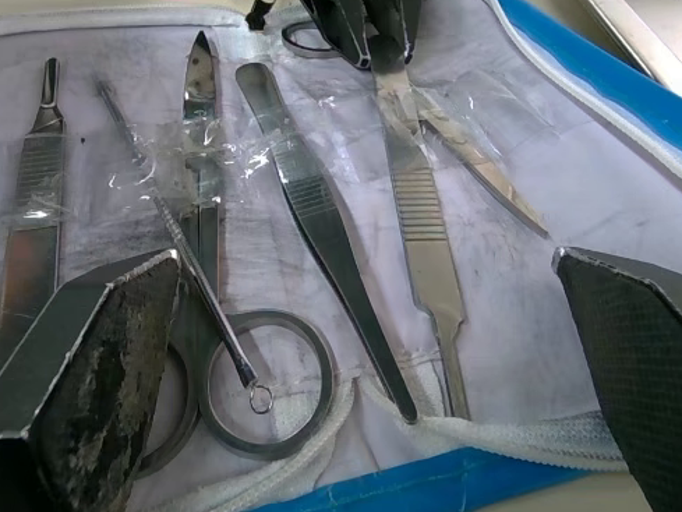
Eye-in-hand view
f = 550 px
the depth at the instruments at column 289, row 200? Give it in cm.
It's 11.8 centimetres away.
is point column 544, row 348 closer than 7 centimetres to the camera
no
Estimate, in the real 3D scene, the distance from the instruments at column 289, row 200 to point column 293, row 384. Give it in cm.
Somewhere around 4.1 centimetres.
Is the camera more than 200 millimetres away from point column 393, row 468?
no
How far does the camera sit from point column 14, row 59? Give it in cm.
15.4 centimetres, roughly.
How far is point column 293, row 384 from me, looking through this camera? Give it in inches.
It's about 3.8 inches away.
